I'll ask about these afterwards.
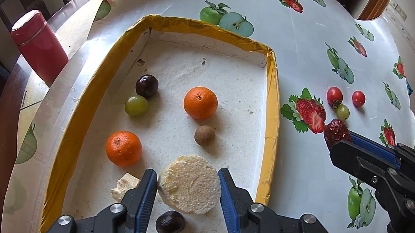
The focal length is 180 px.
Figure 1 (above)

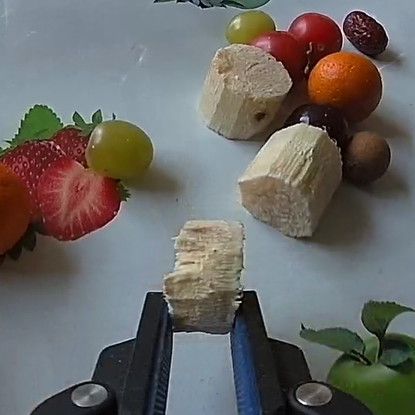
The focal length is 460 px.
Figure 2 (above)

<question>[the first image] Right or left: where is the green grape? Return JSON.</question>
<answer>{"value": "left"}</answer>
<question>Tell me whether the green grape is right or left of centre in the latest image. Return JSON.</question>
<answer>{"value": "left"}</answer>
